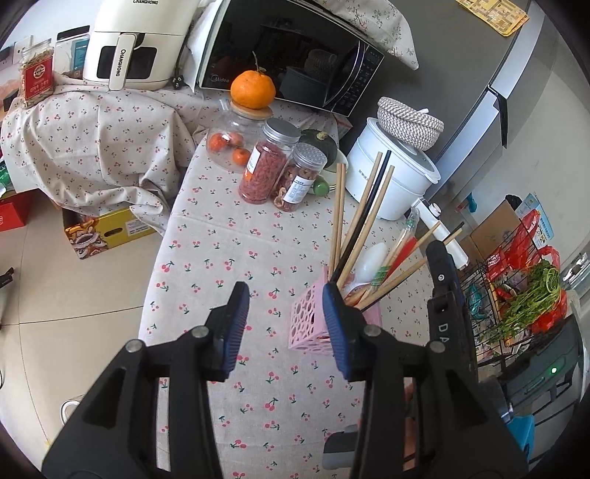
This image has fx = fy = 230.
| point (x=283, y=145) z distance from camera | 312 millimetres |
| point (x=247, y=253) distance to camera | 331 millimetres |
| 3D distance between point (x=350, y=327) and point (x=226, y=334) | 49 millimetres |
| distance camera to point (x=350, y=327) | 83 millimetres |
